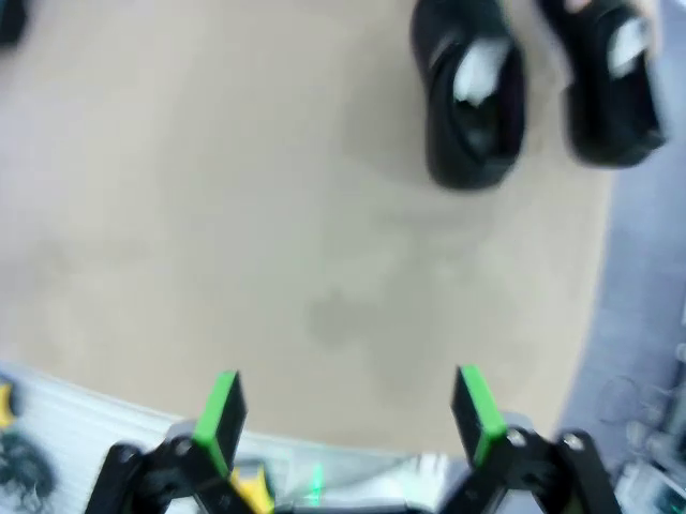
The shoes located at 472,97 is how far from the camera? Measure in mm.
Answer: 312 mm from the camera.
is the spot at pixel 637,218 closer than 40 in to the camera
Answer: no
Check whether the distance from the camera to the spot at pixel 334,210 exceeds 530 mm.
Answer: no
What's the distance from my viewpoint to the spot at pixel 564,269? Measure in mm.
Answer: It's about 377 mm away.
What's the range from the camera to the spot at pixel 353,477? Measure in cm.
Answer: 52.4 cm from the camera.
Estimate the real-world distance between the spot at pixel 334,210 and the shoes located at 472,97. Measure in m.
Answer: They're about 0.164 m apart.
